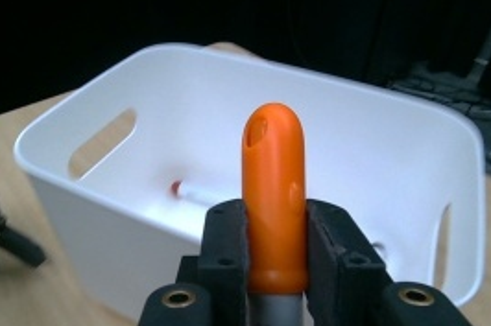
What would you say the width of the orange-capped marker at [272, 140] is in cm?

1.6 centimetres

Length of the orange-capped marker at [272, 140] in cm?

5.1 centimetres

